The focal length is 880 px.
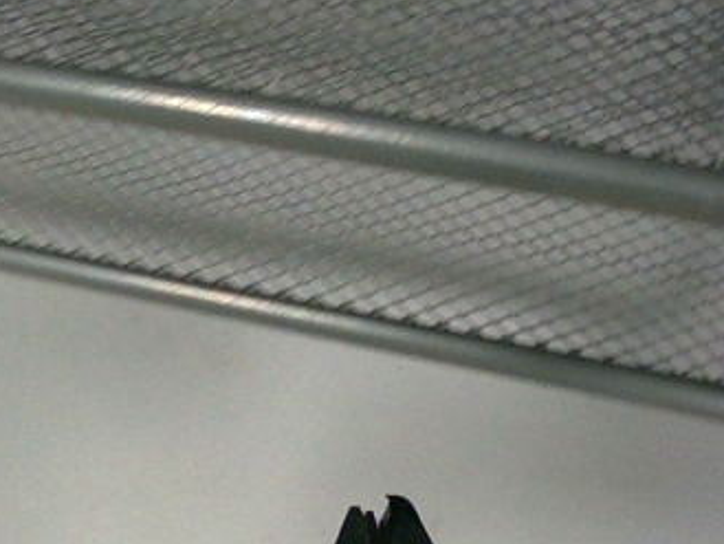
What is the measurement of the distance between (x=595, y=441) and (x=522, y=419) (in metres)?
0.02

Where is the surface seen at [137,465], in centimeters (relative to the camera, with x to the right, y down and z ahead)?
(-5.4, 4.7, 20.4)

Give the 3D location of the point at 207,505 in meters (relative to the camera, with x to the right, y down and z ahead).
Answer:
(-0.036, 0.055, 0.201)

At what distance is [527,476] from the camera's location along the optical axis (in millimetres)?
199

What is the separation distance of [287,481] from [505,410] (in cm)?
5.3

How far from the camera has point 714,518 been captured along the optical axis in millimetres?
195

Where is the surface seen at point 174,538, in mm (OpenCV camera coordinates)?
(-44, 63, 200)

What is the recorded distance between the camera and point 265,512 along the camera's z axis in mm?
200

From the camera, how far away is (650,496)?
19.7 cm

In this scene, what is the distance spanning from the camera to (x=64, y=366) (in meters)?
0.21

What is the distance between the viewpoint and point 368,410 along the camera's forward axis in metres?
0.20

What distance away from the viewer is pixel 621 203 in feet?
0.38

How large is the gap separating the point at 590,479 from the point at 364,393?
0.176ft

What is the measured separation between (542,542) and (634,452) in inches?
1.13

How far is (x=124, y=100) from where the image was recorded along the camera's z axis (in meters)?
0.12

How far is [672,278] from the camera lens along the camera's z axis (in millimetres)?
205

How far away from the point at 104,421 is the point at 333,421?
5.6cm
